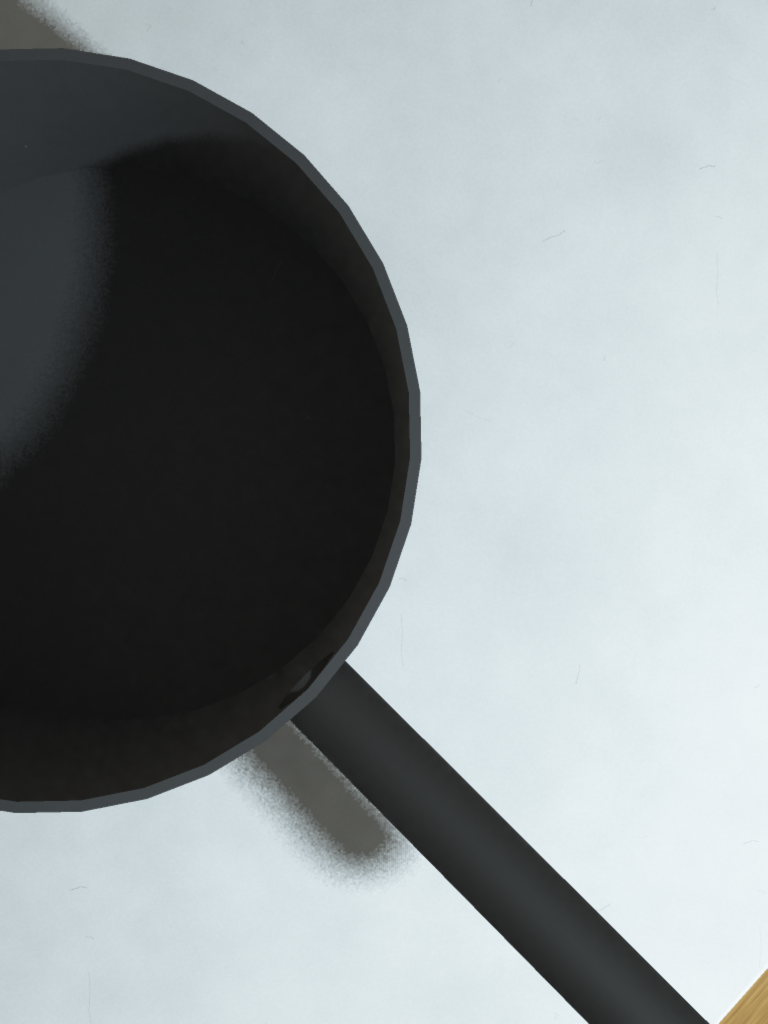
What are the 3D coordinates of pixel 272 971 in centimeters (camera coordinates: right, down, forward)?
(-3.8, 15.8, 49.0)

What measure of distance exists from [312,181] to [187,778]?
6.27 inches

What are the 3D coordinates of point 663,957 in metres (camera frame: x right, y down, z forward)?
(0.096, 0.153, 0.490)

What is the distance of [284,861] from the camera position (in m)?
0.49

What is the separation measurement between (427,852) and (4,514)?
201 millimetres

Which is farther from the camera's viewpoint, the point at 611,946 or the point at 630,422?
the point at 630,422

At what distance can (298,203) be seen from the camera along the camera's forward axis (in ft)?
1.39

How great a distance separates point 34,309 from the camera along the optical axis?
48.1 cm

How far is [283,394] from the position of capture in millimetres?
482

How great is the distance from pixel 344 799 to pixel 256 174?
0.21m

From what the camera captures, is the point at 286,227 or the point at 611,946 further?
the point at 286,227

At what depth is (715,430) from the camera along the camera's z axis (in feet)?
1.59

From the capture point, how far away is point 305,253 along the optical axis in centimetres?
48.1

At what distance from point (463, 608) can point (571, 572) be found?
0.128 ft

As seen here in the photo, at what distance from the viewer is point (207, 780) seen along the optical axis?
0.49 metres

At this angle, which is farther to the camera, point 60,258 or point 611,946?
point 60,258

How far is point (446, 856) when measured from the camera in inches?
14.37

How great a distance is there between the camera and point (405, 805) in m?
0.37

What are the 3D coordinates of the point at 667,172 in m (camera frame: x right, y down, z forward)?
(0.097, -0.116, 0.484)

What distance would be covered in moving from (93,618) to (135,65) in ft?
0.63

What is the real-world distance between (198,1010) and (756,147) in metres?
0.35
